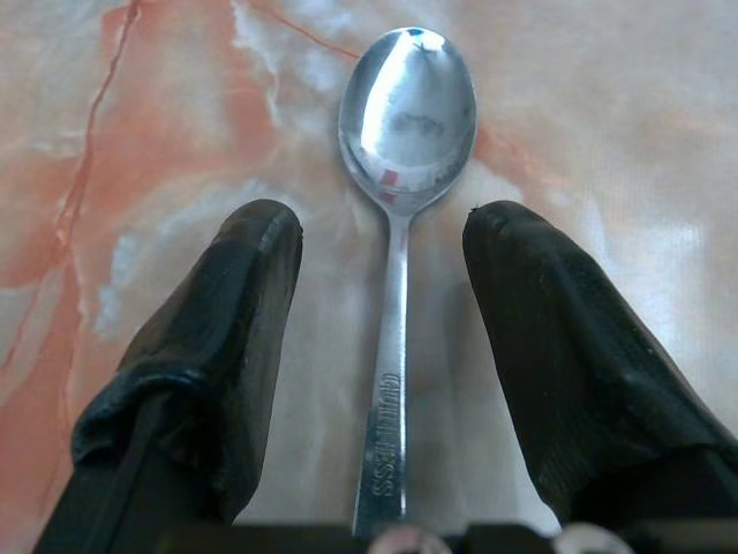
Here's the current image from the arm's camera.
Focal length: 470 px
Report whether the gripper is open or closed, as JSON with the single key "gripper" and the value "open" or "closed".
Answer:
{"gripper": "open"}
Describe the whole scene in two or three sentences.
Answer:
A shiny metal spoon lies on a marble-patterned surface in cream, grey and orange-pink tones. Its bowl points away from the camera, and its handle runs down between two black gripper fingers. The handle has raised lettering on it, and light reflects off the bowl.
In terms of distance to the camera, which is greater: the steel spoon @ (397, 208) or point (599, 323)?
Answer:
the steel spoon @ (397, 208)
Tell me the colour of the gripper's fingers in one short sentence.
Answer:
The gripper's fingers are black.
